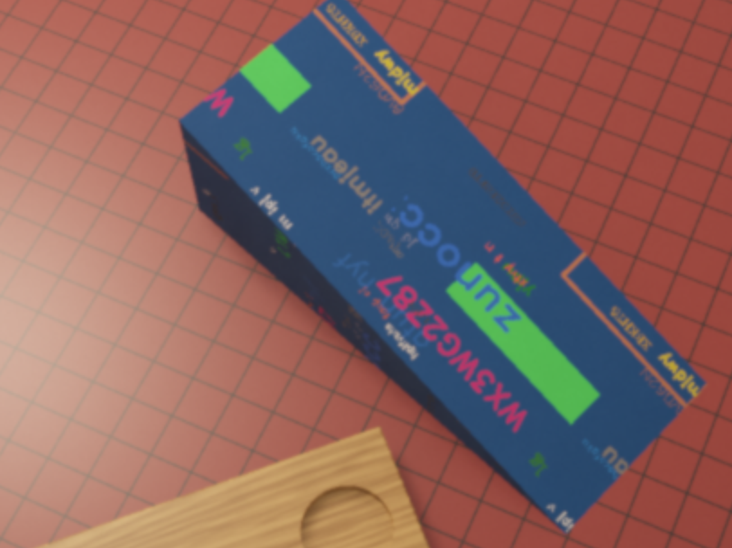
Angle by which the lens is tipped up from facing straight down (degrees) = 28
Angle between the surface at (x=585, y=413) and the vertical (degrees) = 72
